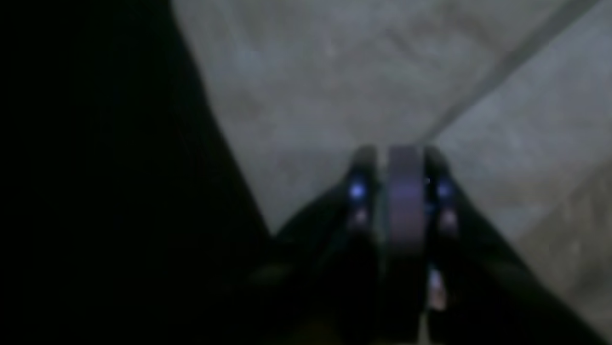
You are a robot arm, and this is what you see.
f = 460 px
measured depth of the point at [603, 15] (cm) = 13
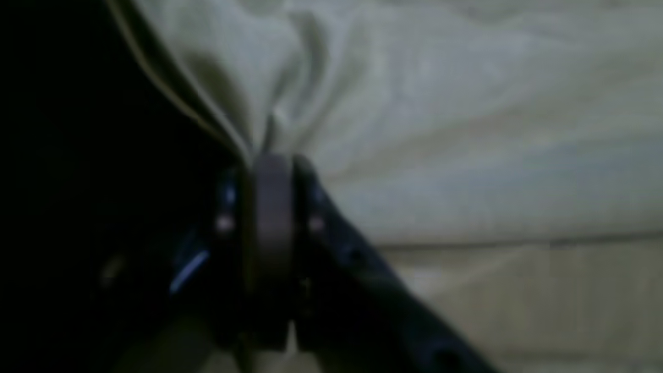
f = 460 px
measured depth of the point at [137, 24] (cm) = 12
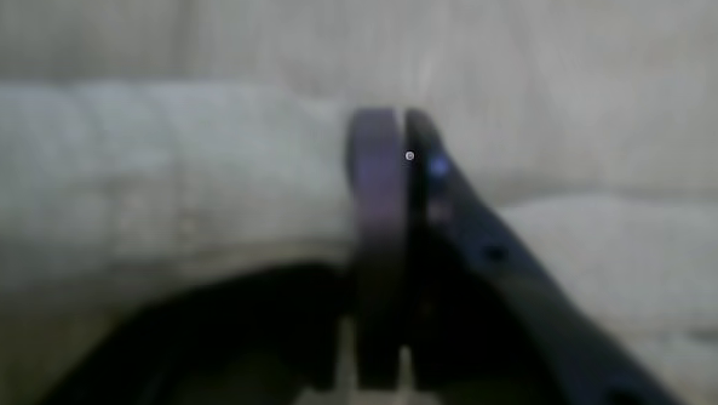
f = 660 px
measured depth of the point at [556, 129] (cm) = 15
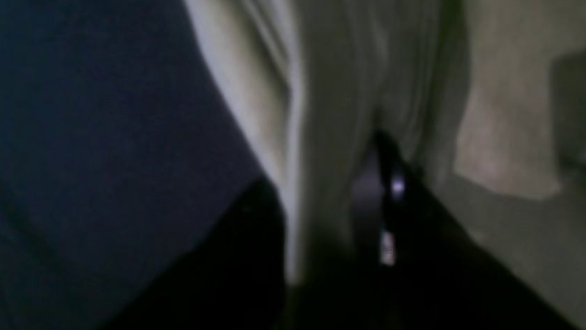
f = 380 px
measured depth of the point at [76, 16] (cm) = 16
